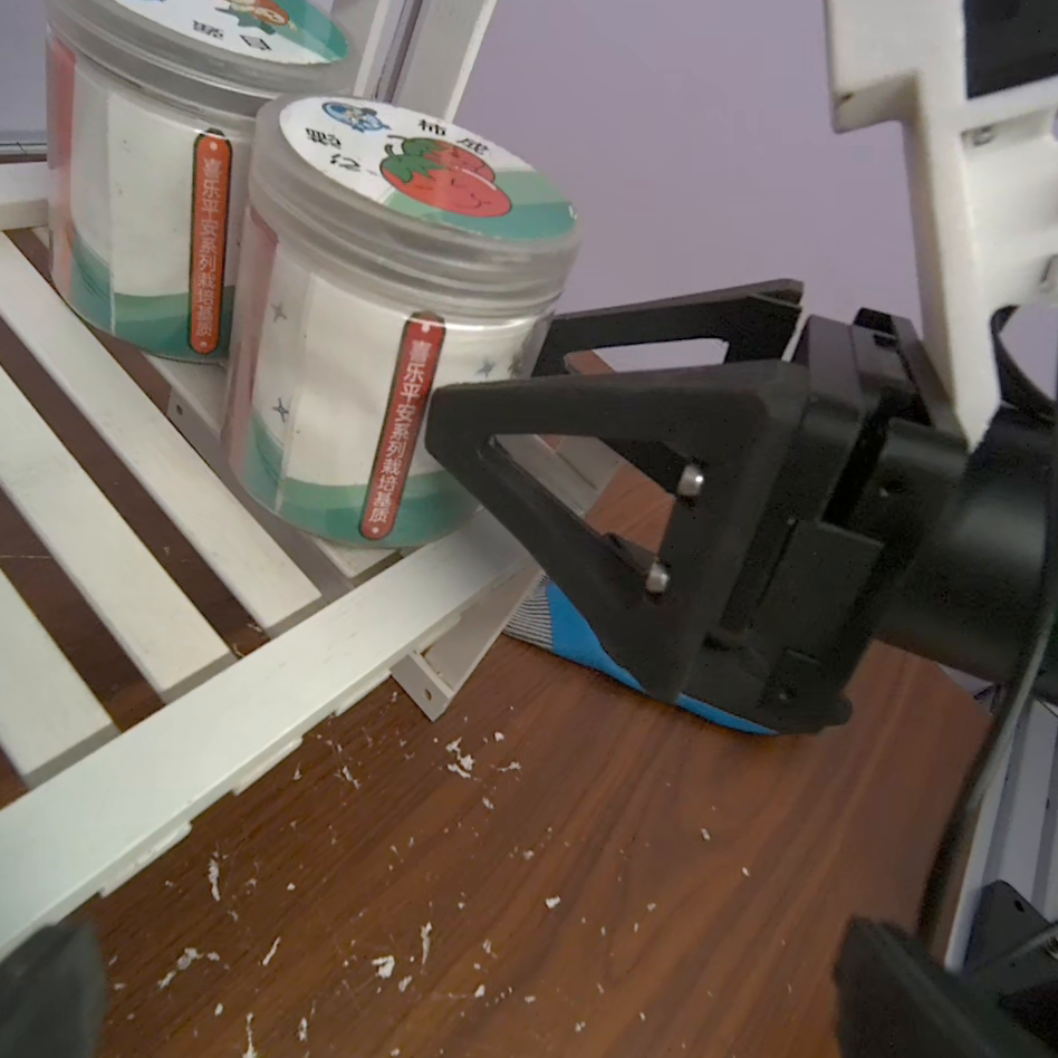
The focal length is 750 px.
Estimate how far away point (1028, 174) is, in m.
0.136
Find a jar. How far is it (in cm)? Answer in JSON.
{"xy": [409, 241], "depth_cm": 16.1}
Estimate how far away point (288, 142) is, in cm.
16.6
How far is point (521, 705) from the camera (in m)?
0.378
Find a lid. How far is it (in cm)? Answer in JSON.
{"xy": [170, 13], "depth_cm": 18.6}
